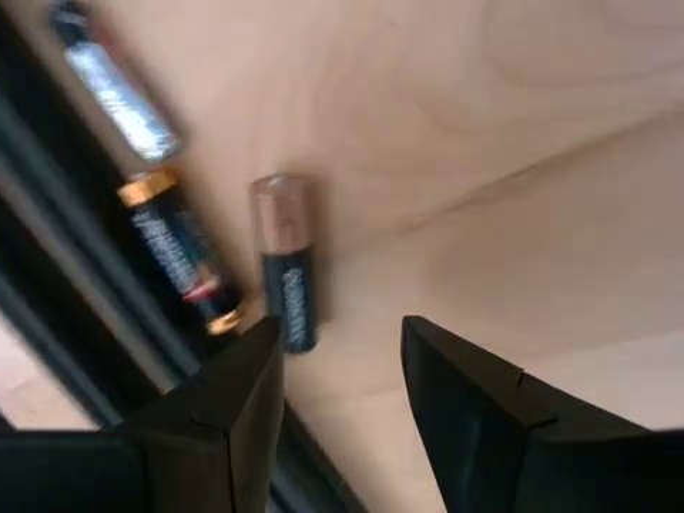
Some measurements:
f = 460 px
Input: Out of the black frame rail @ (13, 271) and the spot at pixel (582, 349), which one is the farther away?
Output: black frame rail @ (13, 271)
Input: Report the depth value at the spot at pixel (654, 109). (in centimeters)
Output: 8.7
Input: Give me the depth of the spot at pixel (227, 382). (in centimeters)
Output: 7.0
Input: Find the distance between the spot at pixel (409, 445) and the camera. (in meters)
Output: 0.147
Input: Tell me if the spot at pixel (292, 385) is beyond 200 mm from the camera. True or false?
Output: false
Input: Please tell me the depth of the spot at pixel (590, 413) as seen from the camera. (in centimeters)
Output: 6.6
